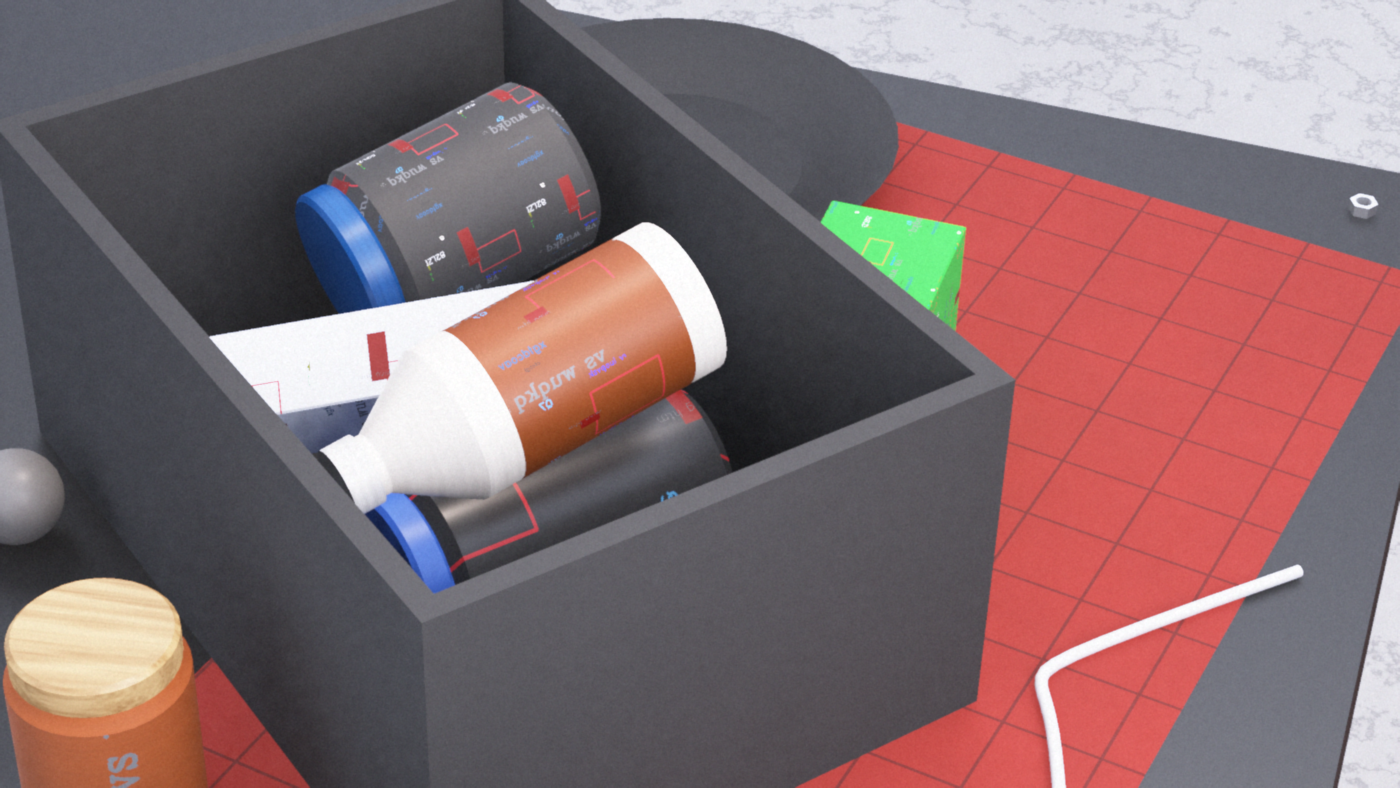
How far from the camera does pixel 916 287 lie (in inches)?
49.23

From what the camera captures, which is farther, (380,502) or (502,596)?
(380,502)

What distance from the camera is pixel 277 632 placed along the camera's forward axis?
41.66 inches

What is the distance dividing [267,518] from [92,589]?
0.237 feet

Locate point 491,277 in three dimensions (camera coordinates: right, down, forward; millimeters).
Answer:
(-91, -51, 1180)

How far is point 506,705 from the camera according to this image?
3.169 ft

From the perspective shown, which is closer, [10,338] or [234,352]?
[234,352]

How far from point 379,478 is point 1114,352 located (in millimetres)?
448

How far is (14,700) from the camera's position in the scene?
3.287ft

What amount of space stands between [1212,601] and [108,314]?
0.491 m

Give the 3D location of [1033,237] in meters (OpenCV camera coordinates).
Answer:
(0.176, -0.082, 1.420)

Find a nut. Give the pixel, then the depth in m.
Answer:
[1363, 206], 1.439 m

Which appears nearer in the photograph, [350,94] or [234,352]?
[234,352]

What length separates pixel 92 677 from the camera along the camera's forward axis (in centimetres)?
98.7

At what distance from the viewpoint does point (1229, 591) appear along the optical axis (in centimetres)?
119.1

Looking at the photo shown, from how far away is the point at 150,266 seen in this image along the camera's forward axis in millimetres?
1241

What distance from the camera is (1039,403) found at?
51.38 inches

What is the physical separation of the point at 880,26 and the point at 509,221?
2.141 metres
